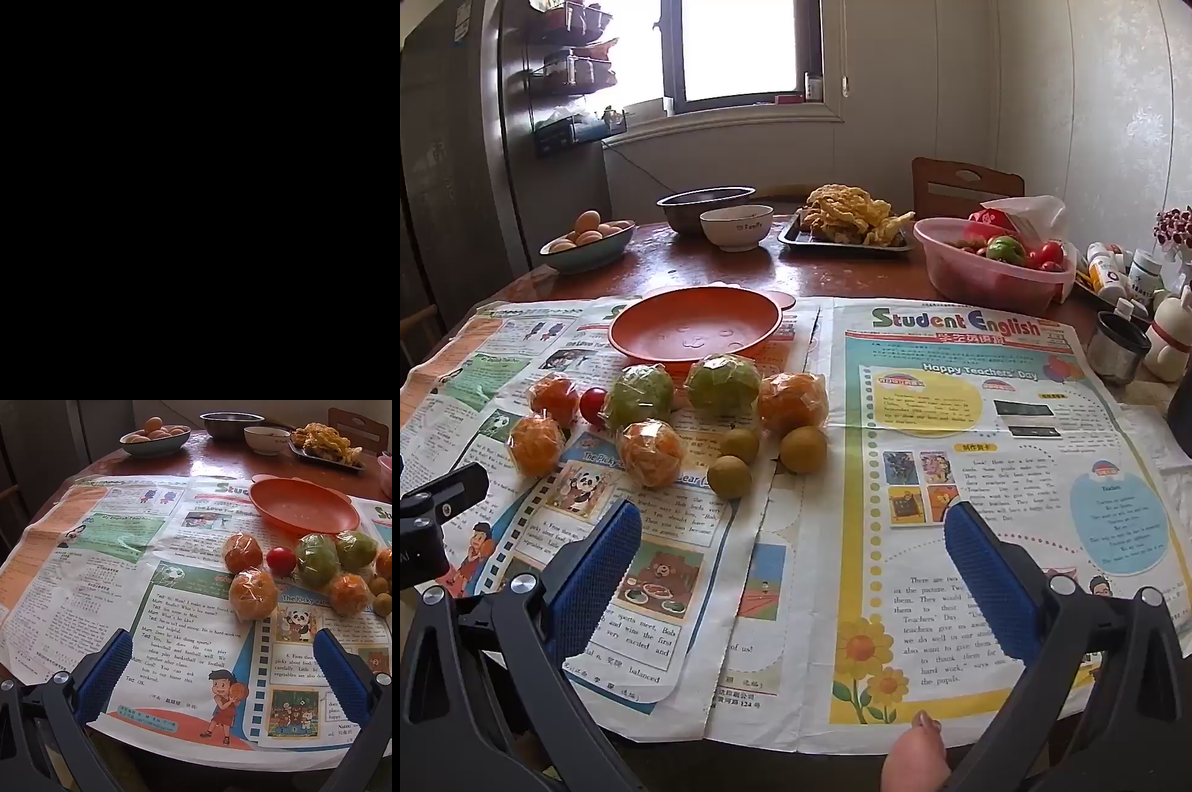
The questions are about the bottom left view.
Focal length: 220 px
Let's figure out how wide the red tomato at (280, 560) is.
29 mm wide.

